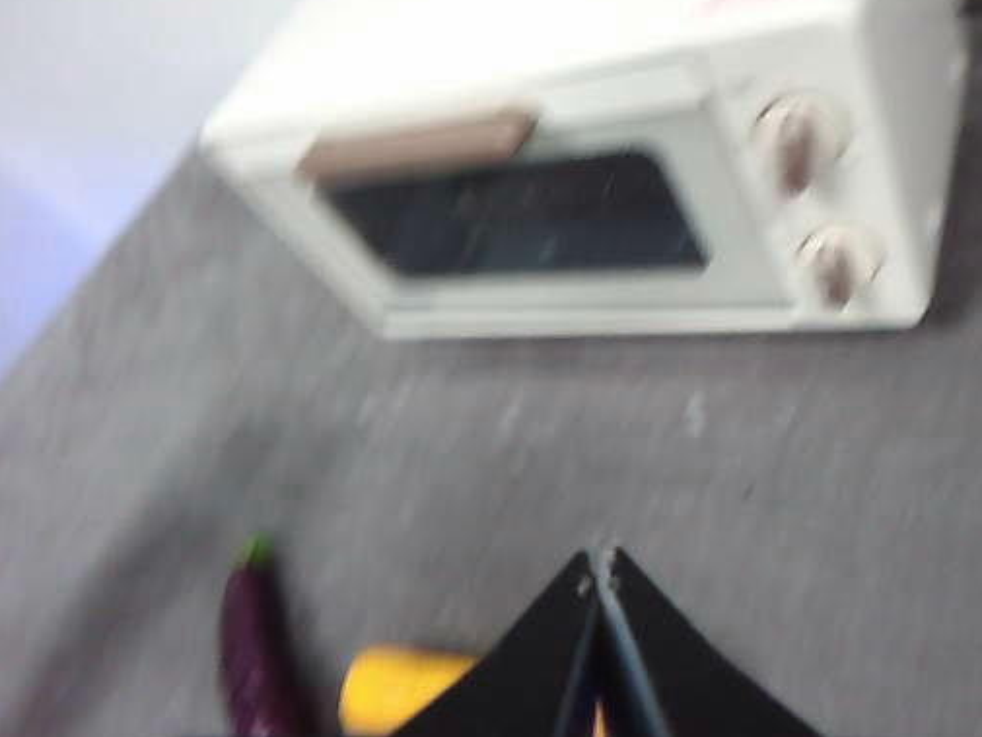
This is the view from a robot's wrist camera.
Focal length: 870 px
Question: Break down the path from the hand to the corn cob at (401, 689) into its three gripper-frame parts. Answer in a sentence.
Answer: Reaching the corn cob at (401, 689) means the fingers travel 9.6 centimeters left, 21.0 centimeters down and 23.1 centimeters forward.

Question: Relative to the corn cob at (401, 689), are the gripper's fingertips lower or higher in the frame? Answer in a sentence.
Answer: The gripper's fingertips are higher in the frame.

